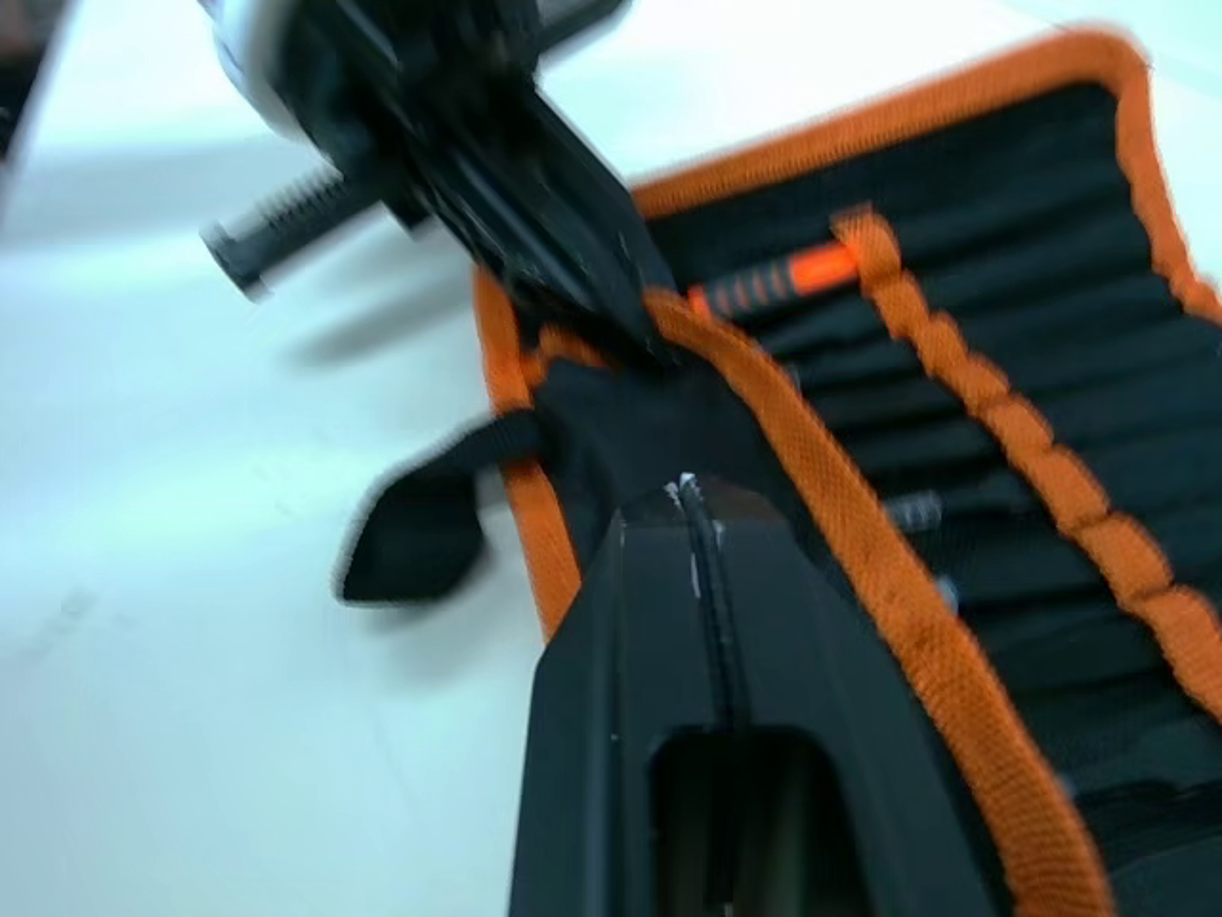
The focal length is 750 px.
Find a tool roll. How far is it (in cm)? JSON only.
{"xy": [944, 333], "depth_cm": 16.4}
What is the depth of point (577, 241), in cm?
15.9
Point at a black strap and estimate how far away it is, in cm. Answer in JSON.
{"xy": [417, 543], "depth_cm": 13.7}
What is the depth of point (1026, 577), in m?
0.126
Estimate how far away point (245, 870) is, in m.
0.110
